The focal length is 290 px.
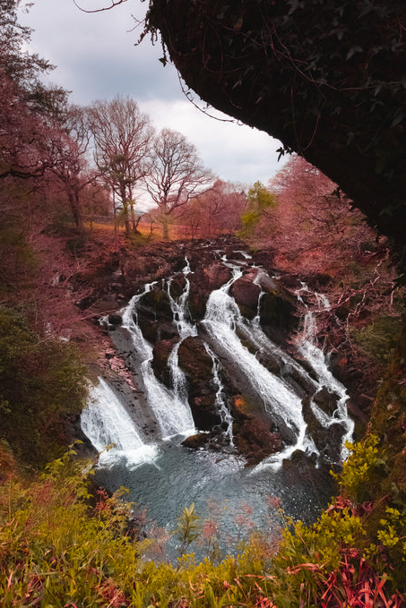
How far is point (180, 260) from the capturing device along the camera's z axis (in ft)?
68.2

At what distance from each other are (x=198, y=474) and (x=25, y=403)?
16.6ft

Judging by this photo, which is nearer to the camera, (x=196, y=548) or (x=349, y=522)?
(x=349, y=522)

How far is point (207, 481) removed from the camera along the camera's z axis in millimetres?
7887

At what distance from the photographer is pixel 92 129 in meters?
23.1

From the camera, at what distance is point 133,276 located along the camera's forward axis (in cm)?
1837

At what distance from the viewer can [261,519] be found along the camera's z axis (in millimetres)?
6674

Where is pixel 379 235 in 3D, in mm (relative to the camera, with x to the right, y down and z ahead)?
(1390, -532, 2307)

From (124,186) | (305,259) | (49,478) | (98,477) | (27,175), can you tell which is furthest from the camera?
(124,186)

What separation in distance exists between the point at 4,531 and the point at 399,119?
12.6ft

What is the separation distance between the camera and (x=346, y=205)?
357 inches

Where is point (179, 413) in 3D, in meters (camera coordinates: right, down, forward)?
(-0.88, 4.21, 10.82)

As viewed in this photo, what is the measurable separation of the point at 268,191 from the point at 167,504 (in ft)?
77.0

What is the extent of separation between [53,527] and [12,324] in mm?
5768

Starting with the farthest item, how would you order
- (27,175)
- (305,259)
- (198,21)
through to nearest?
(305,259) > (27,175) > (198,21)

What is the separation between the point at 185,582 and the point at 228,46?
12.8ft

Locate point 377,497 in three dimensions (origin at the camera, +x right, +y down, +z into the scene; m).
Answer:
(1.27, 1.41, 2.00)

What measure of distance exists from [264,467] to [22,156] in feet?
43.3

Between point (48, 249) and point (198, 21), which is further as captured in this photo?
point (48, 249)

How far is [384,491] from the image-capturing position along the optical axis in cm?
197

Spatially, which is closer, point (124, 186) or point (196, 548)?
point (196, 548)

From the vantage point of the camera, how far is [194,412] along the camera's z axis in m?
10.6

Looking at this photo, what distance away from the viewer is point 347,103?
5.85 ft
